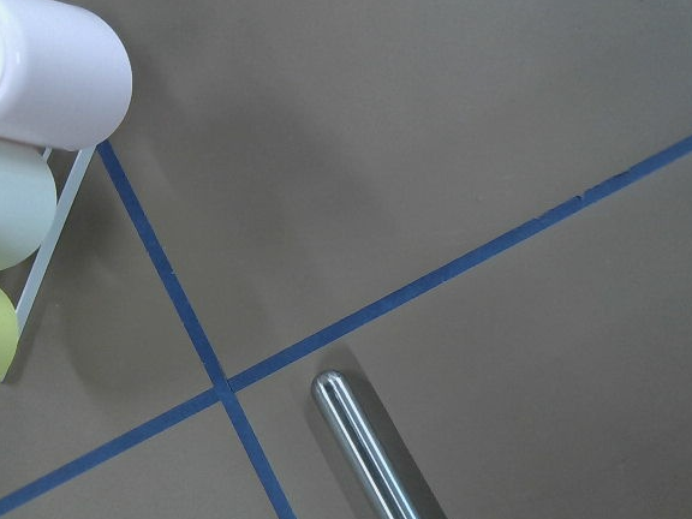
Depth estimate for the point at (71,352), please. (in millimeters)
roughly 366 mm
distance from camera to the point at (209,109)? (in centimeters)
roughly 37.8 cm
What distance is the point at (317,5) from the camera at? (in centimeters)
roughly 38.3 cm
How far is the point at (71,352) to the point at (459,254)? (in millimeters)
roughly 263 mm
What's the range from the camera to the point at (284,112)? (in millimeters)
roughly 377 mm
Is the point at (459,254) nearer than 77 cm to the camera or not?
yes
